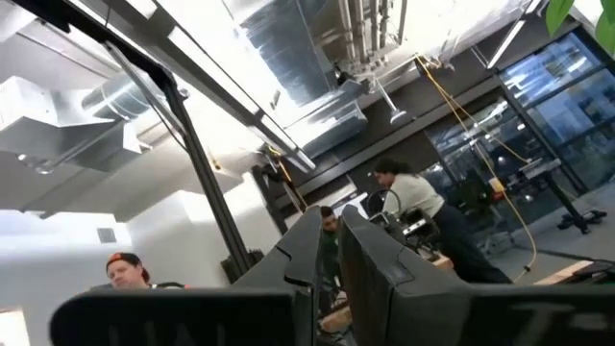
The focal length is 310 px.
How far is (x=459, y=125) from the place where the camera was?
16.105 ft

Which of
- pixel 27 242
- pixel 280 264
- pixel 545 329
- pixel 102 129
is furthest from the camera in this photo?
pixel 27 242

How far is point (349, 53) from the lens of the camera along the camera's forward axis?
11.731 feet

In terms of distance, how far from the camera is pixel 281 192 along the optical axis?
5148mm

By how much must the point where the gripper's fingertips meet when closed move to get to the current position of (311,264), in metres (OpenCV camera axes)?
(-0.009, 0.001, -0.043)

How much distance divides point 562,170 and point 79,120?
5.78 m

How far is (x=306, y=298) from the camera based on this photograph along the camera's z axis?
0.144 ft

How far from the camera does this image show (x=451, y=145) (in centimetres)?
487.5

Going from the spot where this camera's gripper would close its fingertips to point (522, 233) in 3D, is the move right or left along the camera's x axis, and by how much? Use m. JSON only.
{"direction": "right", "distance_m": 3.053}

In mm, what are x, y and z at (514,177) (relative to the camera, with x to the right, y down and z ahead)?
(3070, 59, 4533)

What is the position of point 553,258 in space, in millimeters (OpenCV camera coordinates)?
(2742, 935, 3414)

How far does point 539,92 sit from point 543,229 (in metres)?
2.08

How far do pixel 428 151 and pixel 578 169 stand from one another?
2018mm

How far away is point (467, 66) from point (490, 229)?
260.7cm

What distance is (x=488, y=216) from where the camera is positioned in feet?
14.76

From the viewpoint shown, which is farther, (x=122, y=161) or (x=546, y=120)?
(x=546, y=120)

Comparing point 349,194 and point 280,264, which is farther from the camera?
point 349,194

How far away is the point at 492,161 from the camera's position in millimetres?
4670

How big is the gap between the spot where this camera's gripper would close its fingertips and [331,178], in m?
5.26

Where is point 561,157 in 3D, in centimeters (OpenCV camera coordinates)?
(370.7, -23.2, 445.9)

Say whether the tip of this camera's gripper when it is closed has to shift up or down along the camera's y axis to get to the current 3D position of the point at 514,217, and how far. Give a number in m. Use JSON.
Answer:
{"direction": "down", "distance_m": 0.614}

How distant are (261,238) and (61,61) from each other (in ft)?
10.51

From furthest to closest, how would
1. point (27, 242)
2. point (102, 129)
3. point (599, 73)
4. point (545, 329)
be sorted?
1. point (599, 73)
2. point (27, 242)
3. point (102, 129)
4. point (545, 329)

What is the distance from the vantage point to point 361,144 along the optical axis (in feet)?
17.34

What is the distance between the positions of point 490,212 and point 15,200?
557.5 cm

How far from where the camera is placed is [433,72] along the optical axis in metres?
5.20

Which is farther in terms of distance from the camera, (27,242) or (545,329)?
(27,242)
